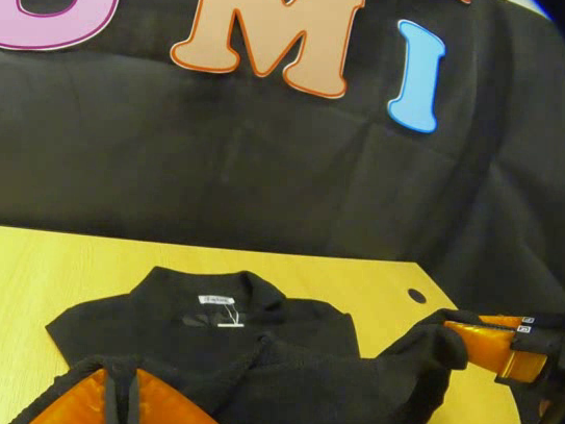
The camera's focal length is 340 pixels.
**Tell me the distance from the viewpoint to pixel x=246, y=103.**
53.4 centimetres

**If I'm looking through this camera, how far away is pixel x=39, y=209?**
43.9 centimetres

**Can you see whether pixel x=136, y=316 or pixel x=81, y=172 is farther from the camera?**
pixel x=81, y=172

